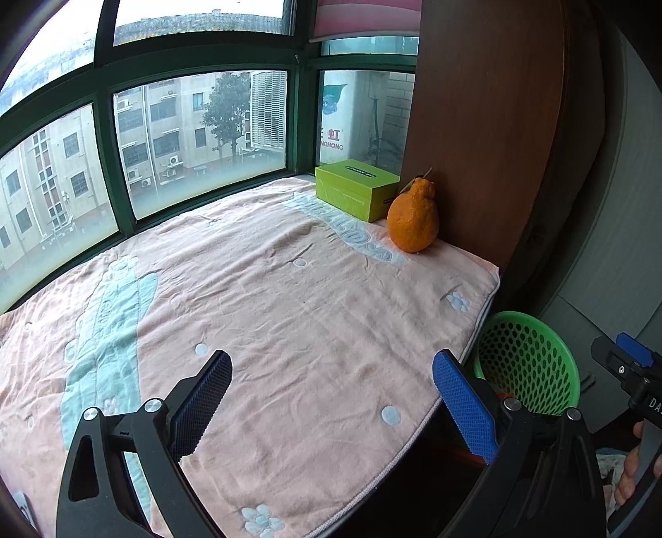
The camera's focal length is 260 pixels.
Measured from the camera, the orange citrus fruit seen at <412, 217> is 44 cm away.
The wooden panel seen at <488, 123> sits 33 cm from the camera.
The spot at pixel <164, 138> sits 49 cm from the camera.
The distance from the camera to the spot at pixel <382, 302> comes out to 38 cm.
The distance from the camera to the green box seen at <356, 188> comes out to 55 cm.
